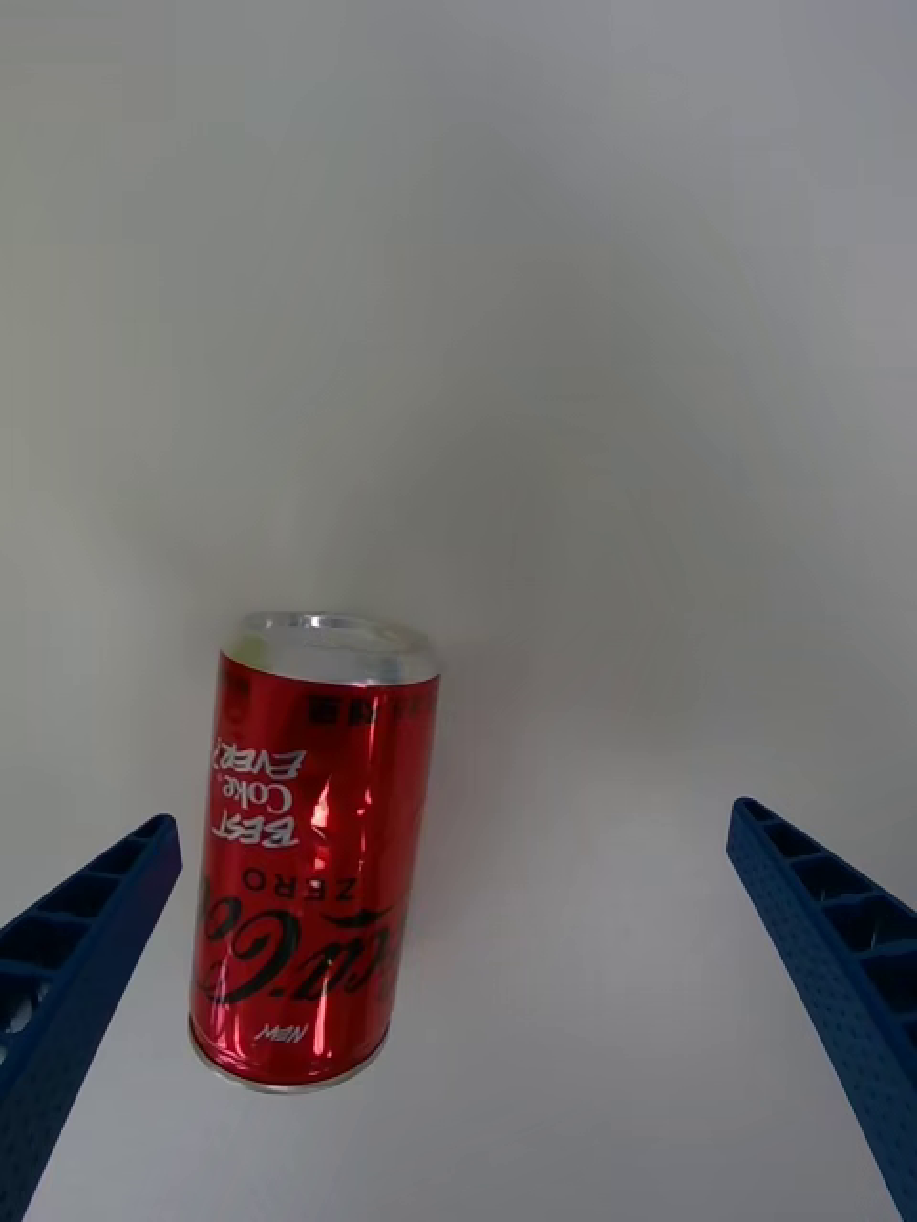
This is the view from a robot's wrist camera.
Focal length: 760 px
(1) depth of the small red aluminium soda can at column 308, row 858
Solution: Roughly 16.2 centimetres from the viewpoint.
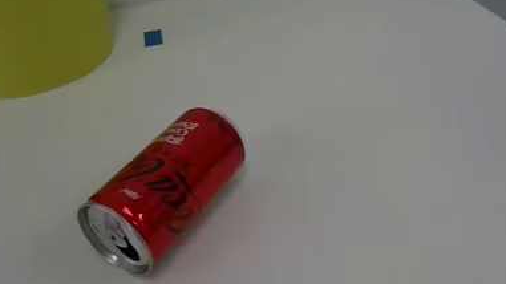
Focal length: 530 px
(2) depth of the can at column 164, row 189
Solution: Roughly 28.7 centimetres from the viewpoint.
